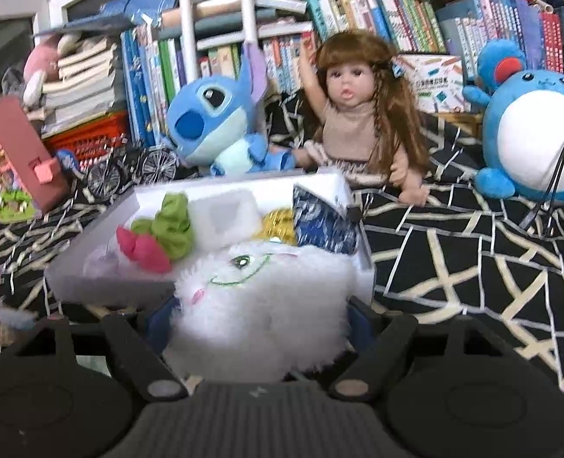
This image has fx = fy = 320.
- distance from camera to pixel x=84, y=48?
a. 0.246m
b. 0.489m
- b
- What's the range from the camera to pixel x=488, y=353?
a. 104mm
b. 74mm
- b
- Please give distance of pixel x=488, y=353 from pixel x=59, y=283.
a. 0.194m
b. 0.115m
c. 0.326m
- c
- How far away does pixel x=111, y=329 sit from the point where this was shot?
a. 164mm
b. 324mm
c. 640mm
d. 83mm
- d
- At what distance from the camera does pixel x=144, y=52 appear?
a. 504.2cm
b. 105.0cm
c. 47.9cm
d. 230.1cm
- c
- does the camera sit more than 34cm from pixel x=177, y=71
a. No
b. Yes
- b
